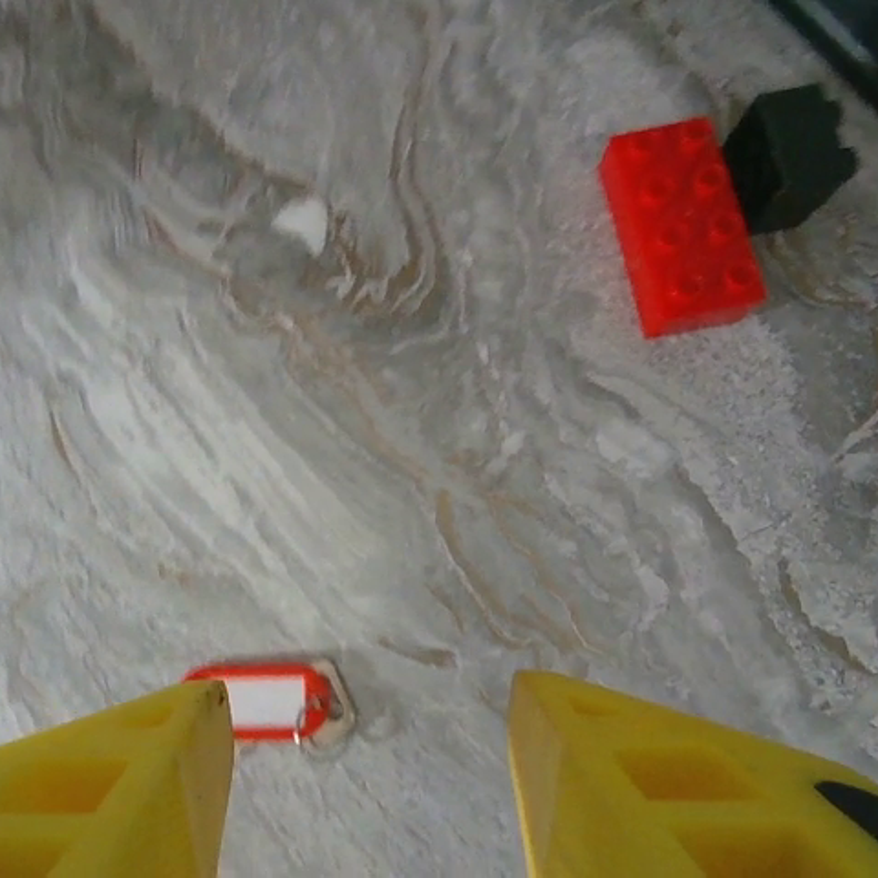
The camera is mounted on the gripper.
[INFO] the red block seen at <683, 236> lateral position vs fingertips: 96 millimetres right
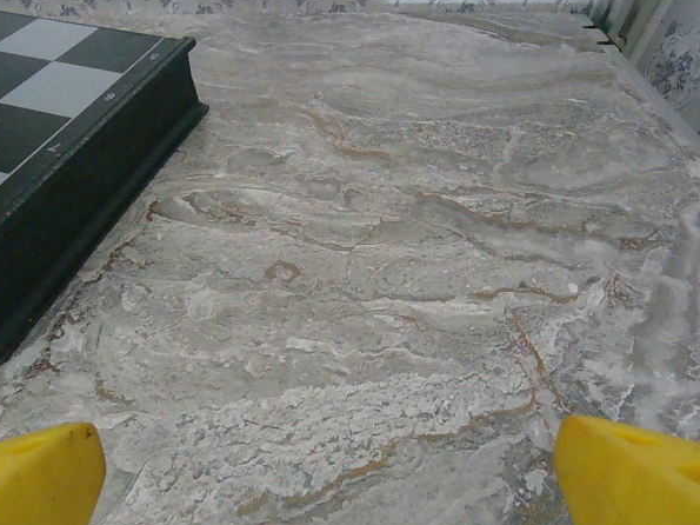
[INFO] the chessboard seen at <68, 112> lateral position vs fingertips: 113 millimetres left
